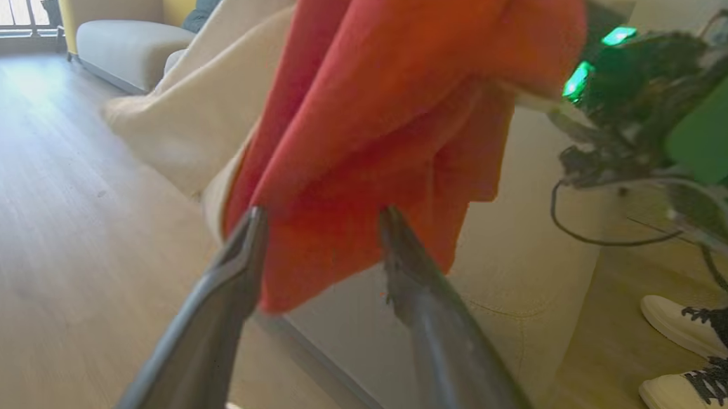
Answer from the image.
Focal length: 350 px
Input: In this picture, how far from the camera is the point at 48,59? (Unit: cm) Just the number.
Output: 224.4
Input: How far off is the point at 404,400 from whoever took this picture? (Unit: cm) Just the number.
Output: 47.4
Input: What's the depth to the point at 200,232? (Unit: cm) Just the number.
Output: 94.1
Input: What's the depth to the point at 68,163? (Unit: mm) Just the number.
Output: 1128
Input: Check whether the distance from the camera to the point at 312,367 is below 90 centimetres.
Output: Yes.
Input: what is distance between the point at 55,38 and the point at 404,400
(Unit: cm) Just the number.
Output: 375.6
